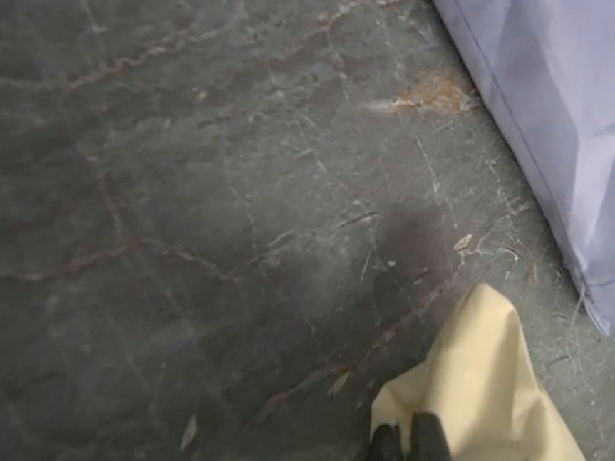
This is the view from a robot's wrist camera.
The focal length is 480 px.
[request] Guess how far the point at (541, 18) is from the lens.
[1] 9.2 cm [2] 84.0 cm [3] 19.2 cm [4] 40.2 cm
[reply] [1]
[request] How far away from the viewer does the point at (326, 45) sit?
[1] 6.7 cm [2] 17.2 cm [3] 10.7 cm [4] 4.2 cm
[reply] [3]
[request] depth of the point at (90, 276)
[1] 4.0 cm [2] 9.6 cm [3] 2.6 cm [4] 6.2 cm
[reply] [2]
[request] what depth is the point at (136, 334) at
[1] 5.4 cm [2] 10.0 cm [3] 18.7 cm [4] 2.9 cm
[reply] [2]
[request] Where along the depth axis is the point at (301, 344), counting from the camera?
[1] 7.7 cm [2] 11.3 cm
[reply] [2]
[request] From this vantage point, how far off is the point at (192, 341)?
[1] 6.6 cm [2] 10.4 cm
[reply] [2]
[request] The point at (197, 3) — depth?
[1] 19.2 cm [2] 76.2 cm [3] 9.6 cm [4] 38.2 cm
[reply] [3]
